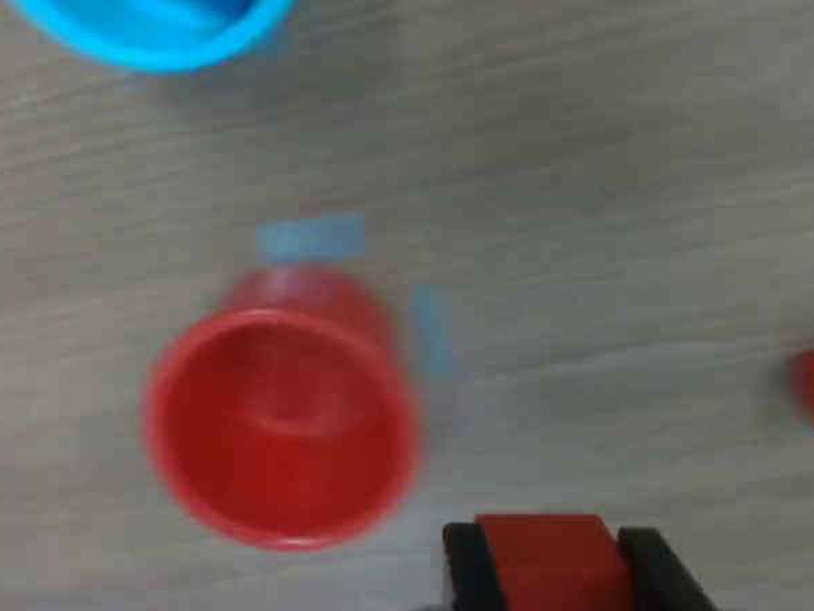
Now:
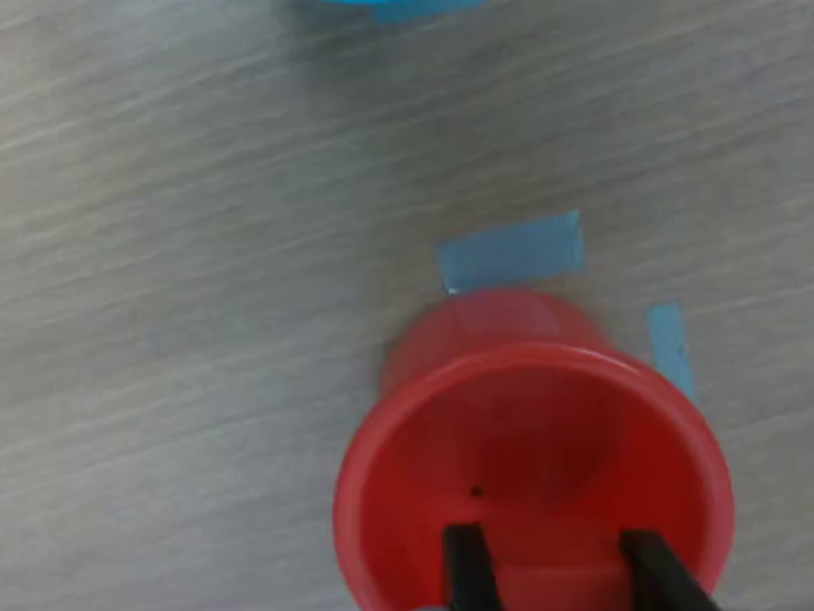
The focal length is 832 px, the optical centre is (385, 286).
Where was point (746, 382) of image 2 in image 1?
[480, 347]
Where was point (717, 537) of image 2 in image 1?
[399, 448]
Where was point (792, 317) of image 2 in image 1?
[513, 302]
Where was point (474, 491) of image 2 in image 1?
[281, 414]
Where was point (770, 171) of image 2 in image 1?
[498, 195]
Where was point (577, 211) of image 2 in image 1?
[358, 212]
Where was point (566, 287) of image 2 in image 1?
[350, 267]
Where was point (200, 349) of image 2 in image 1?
[71, 291]
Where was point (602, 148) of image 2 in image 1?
[377, 167]
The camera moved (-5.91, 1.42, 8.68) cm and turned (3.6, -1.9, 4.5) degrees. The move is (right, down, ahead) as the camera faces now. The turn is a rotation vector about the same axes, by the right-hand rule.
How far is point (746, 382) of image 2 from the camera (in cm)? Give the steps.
Same point in image 1: (480, 347)
Lens distortion: small
With the camera's turn undone = (480, 347) rotated by (-3.6, 1.9, -4.5) degrees = (515, 391)
Parallax in x = 515 − 746 = -231 px
Pixels from centre = 515 − 385 = 130 px
Depth = (focal length × move right − pixels from centre × move ahead) / parallax = (832 × (-5.91) − 130 × 8.68) / (-231) = (-4917.12 − 1128.4) / (-231) = -6045.52 / (-231) = 26.2 cm
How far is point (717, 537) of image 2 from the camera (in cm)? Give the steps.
Same point in image 1: (399, 448)
Lens distortion: small
With the camera's turn undone = (399, 448) rotated by (-3.6, 1.9, -4.5) degrees = (442, 500)
Parallax in x = 442 − 717 = -275 px
Pixels from centre = 442 − 385 = 57 px
Depth = (focal length × move right − pixels from centre × move ahead) / parallax = (832 × (-5.91) − 57 × 8.68) / (-275) = (-4917.12 − 494.76) / (-275) = -5411.88 / (-275) = 19.7 cm
